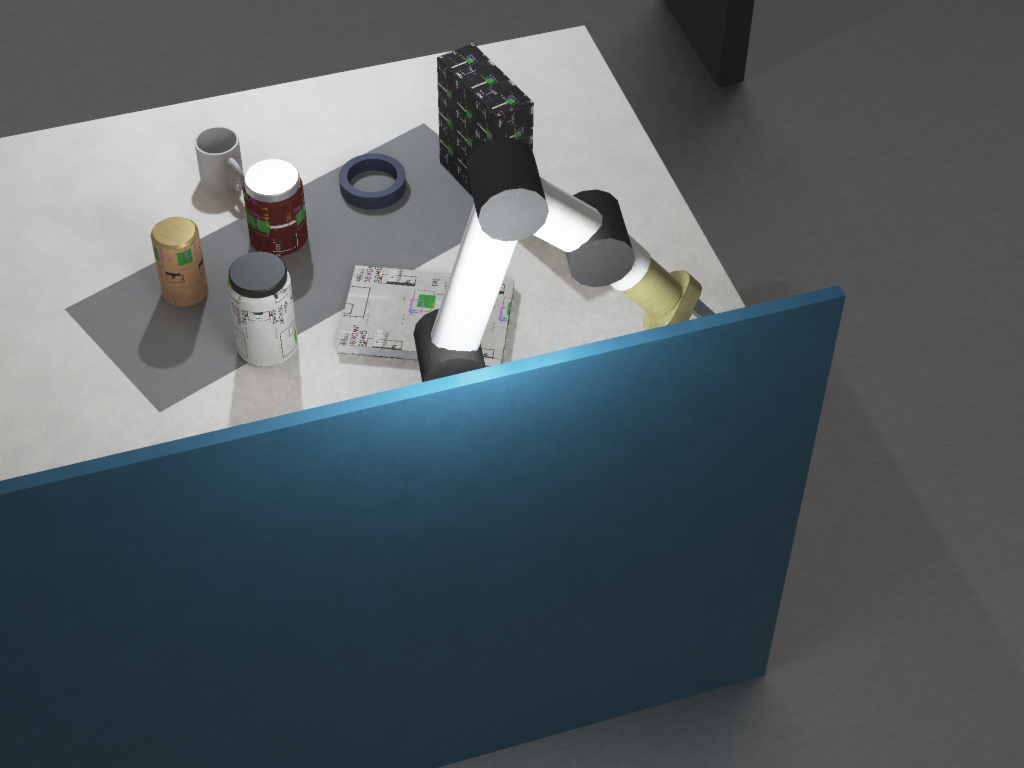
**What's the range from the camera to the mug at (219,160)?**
2.6 metres

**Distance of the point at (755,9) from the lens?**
4.1 metres

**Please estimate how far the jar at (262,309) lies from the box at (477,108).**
0.4 metres

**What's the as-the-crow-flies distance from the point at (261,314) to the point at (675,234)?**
0.7 metres

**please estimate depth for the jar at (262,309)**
2.4 metres

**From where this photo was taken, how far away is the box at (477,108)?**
2.5 metres

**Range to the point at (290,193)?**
2.5 metres

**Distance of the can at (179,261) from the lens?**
2.4 metres

